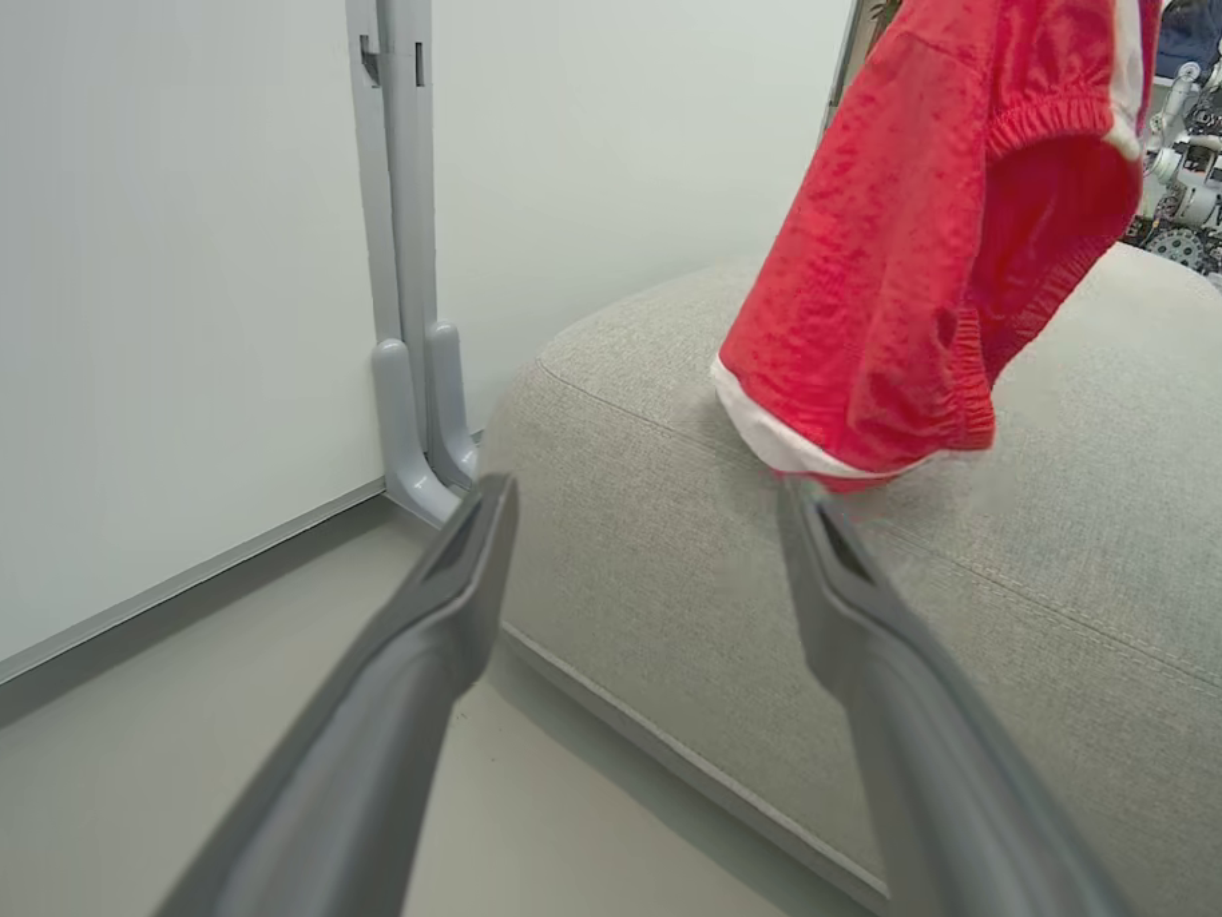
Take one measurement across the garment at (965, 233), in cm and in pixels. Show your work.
Actual span ≈ 13.0 cm
Edge pixels: (812, 160), (1076, 287)
Span in the image = sqrt((1076 - 812)^2 + (287 - 160)^2) = 293 px
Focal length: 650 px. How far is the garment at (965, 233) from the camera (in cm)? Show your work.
Distance = focal length * actual span / span in the image = 650 * 13.0 / 293 = 28.8 cm
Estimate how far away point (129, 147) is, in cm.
42.7
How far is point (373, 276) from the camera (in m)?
0.629
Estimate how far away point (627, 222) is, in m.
0.937
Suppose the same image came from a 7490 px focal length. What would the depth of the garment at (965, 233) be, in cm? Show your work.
Distance = focal length * actual span / span in the image = 7490 * 13.0 / 293 = 332.3 cm
